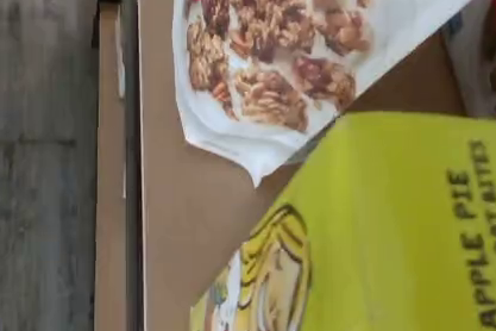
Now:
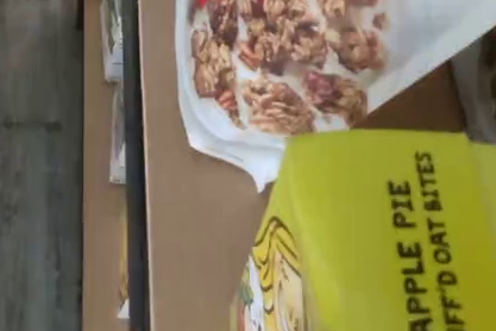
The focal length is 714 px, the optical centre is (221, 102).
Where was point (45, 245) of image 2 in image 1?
[59, 262]
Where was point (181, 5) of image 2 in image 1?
[178, 1]
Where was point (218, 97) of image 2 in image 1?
[211, 89]
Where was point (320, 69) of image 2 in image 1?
[308, 54]
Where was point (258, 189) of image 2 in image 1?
[254, 184]
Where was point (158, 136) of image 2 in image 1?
[155, 131]
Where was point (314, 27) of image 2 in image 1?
[301, 11]
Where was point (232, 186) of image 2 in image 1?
[228, 181]
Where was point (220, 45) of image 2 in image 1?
[213, 36]
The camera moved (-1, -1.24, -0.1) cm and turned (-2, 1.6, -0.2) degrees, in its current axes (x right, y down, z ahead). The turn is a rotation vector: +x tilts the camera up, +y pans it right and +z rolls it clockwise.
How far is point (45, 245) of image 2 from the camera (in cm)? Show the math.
Same point in image 1: (59, 262)
Lens distortion: small
With the camera's turn undone = (59, 262) rotated by (2, -1.6, 0.2) degrees = (39, 236)
Parallax in y = 236 - 245 = -9 px, too small to triangulate
Depth: about 98.2 cm
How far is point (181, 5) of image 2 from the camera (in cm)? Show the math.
Same point in image 1: (178, 1)
Lens distortion: small
With the camera's turn undone = (178, 1) rotated by (2, -1.6, 0.2) degrees = (158, -25)
Parallax in y = -25 - 5 = -30 px
Pixels from centre = -25 - 102 = -127 px
Depth = (focal length * move down - pixels from centre * move ahead) / parallax = (714 * (-1.24) - (-127) * (-0.1)) / (-30) = (-885.36 - 12.7) / (-30) = -898.06 / (-30) = 29.9 cm
